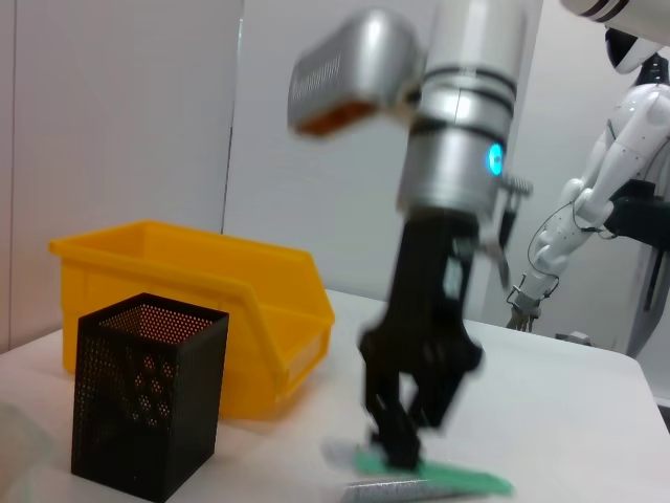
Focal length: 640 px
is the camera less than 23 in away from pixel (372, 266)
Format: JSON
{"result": false}
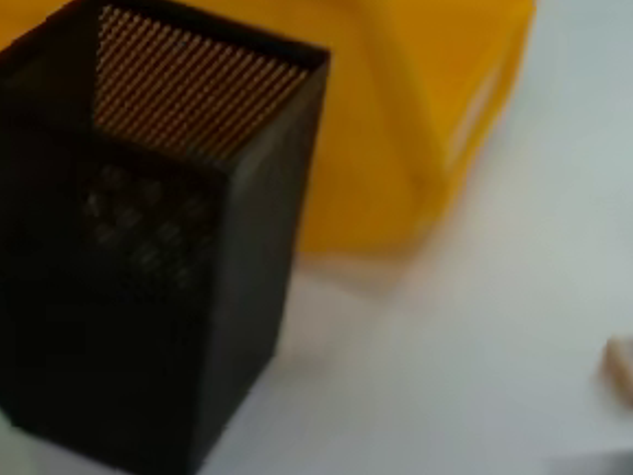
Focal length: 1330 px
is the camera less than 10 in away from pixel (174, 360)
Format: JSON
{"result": false}
